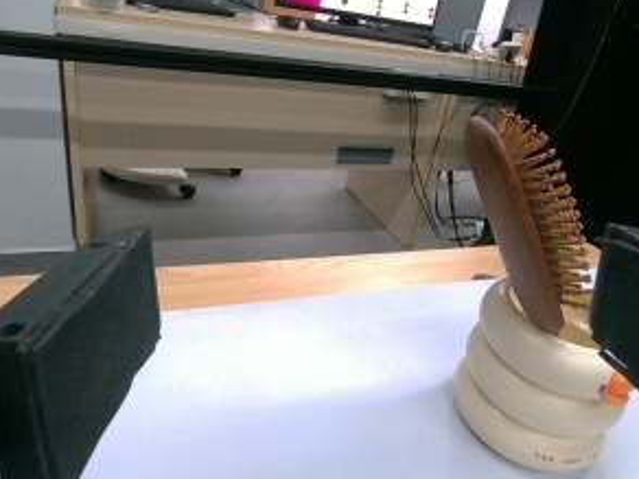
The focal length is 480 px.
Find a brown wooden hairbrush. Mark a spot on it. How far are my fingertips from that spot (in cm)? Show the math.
Where the fingertips would meet: at (362, 248), depth ≈ 11.4 cm
Brown wooden hairbrush: at (524, 187), depth ≈ 23.9 cm
Ahead = object depth - fingertip depth = 23.9 - 11.4 = 12.5 cm
Right of the fingertips ≈ 9.2 cm
Down from the fingertips ≈ -2.3 cm
Total distance = √(ahead² + right² + down²) = √(12.5² + 9.2² + (-2.3)²) = 15.7 cm
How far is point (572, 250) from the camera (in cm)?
24.9
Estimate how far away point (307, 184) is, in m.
2.253
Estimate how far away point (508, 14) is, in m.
4.520
